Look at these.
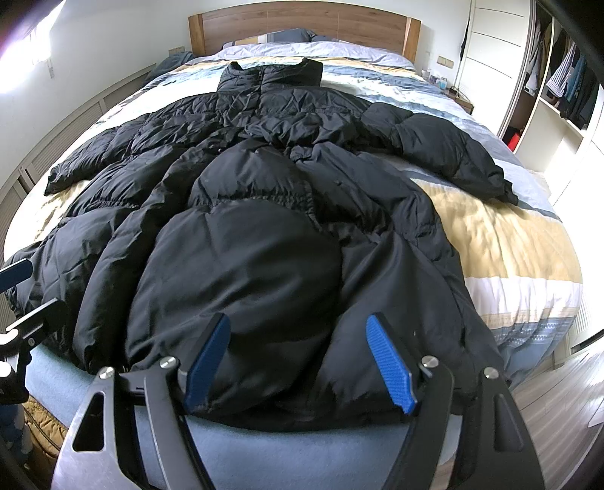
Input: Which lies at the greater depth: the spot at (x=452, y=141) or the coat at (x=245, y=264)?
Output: The spot at (x=452, y=141).
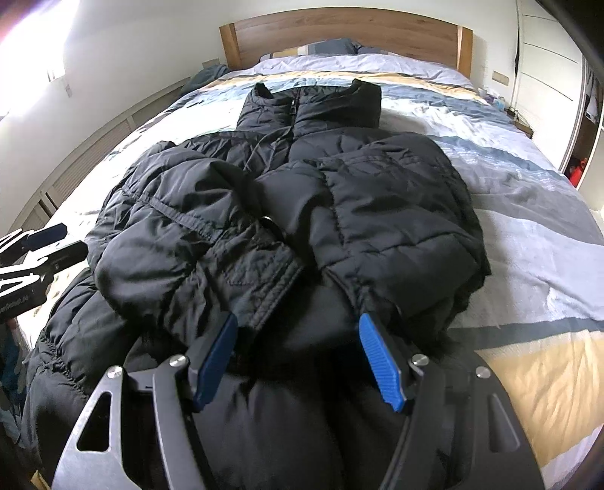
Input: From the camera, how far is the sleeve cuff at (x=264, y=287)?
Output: Approximately 12.8 centimetres.
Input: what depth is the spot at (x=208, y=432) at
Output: Approximately 9.3 centimetres.
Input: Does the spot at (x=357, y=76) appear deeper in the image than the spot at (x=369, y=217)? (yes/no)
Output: Yes.
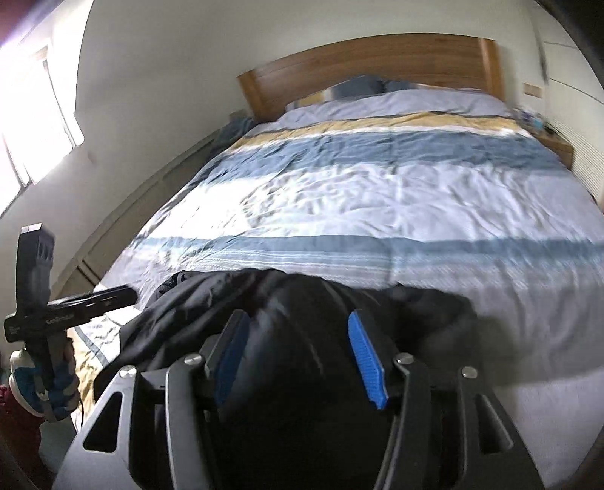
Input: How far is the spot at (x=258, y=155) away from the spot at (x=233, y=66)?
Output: Approximately 112.0 centimetres.
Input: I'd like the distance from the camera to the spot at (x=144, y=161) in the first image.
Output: Approximately 22.5 centimetres.
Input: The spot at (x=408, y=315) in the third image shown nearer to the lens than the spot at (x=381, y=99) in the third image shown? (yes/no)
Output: Yes.
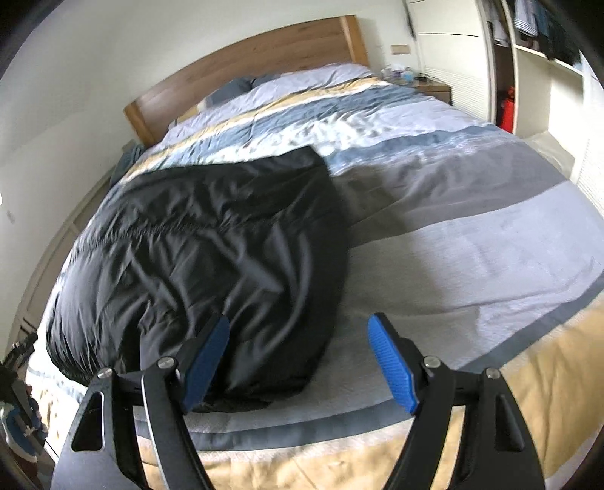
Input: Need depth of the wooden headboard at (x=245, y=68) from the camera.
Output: Approximately 120.5 centimetres.
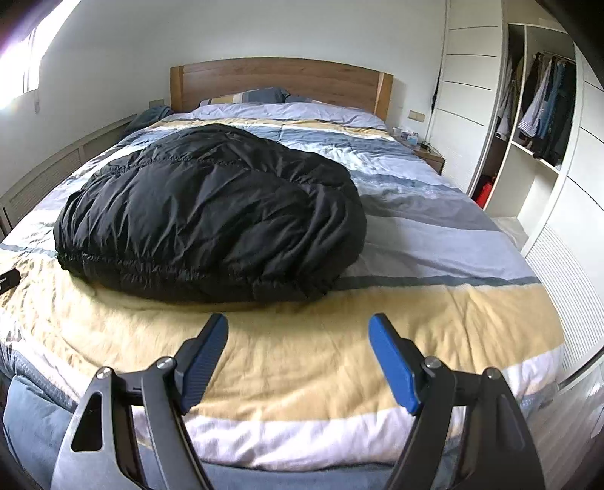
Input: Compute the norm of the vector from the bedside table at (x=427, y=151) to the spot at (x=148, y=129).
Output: Approximately 215.1 centimetres.
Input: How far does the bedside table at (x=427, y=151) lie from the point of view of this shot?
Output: Approximately 163.1 centimetres.
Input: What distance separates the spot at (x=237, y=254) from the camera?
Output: Approximately 24.2 centimetres.
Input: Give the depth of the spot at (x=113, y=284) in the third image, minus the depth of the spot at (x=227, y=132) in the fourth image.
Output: -29.2 centimetres.
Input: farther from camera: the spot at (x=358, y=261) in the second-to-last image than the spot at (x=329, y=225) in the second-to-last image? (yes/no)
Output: Yes.
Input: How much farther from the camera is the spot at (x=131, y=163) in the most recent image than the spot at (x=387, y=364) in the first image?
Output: 21.8 centimetres.
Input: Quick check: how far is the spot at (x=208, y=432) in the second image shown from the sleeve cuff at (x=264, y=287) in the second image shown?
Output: Approximately 9.3 centimetres.
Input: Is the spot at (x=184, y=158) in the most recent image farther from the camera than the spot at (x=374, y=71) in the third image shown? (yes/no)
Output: No.
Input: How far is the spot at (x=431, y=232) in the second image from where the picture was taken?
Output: Approximately 14.1 centimetres.
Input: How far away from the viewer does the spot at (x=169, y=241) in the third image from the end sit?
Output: Approximately 66.7 centimetres.
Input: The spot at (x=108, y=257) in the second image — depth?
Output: Approximately 14.7 centimetres.
